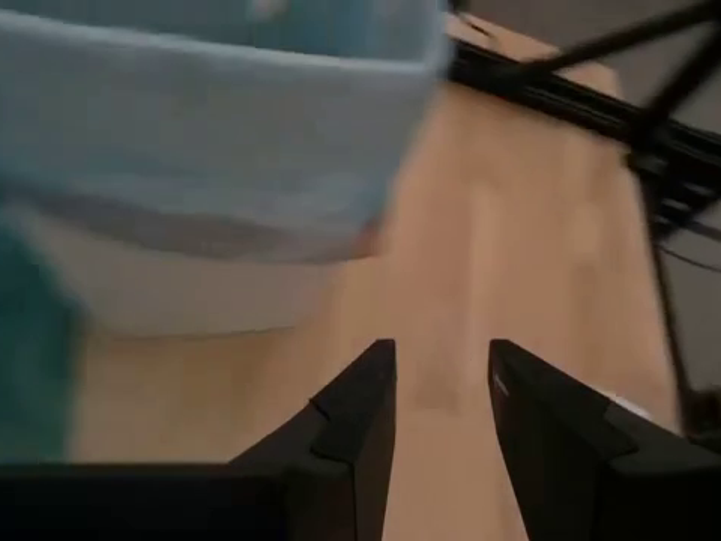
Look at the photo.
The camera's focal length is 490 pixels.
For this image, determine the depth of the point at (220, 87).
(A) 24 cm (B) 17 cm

B

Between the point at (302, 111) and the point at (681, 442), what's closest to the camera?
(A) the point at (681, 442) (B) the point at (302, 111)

A

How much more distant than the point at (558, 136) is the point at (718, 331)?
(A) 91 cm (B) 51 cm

A

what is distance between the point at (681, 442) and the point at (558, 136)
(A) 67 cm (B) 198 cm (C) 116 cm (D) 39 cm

A

